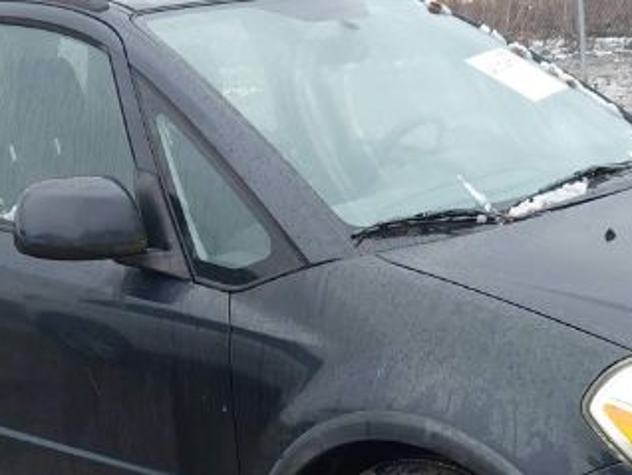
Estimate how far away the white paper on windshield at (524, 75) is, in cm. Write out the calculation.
Opposite edges: (465, 60), (569, 89)
True span ~ 32.1 cm
Span in the image = sqrt((569 - 465)**2 + (89 - 60)**2) = 108 px
Focal length ~ 1330 px
Depth = focal length * true span / span in the image = 1330 * 32.1 / 108 = 395.3 cm
